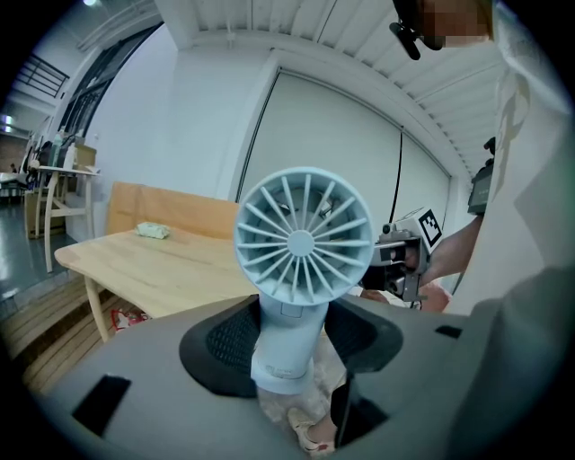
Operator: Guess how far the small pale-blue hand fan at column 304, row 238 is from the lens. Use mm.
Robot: 62 mm
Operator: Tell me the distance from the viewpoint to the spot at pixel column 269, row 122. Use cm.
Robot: 110.6 cm
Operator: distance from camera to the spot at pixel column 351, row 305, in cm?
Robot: 6.6 cm
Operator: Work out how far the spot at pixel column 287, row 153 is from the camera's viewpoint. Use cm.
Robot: 117.8 cm
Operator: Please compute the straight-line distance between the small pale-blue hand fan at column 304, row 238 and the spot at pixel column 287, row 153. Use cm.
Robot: 133.0 cm
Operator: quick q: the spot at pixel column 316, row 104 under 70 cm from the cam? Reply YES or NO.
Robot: NO
